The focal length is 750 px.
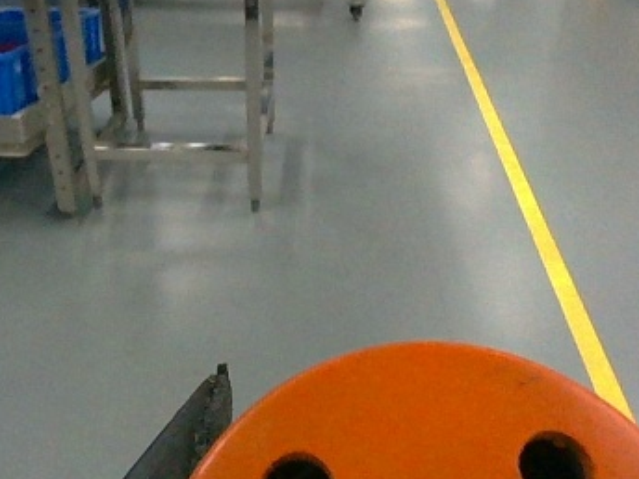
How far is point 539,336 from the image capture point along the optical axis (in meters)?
1.749

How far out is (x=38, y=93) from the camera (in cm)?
199.4

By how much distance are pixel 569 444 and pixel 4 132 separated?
6.516 ft

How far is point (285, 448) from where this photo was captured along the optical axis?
2.80 inches

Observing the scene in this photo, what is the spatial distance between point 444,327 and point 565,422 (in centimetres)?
172.3

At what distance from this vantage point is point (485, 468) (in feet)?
0.235

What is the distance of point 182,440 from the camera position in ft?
0.264

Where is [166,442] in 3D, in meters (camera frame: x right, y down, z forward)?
(-0.017, 0.022, 0.081)

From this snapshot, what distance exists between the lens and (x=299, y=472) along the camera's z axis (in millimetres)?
72

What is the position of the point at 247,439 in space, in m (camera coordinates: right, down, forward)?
(-0.007, 0.019, 0.071)

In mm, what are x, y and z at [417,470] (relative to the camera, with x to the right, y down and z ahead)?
(9, 22, 72)

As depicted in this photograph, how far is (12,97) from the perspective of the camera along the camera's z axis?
1851 millimetres

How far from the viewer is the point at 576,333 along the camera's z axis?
176.2 centimetres

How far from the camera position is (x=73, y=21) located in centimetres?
190.7

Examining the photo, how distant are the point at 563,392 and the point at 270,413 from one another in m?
0.028
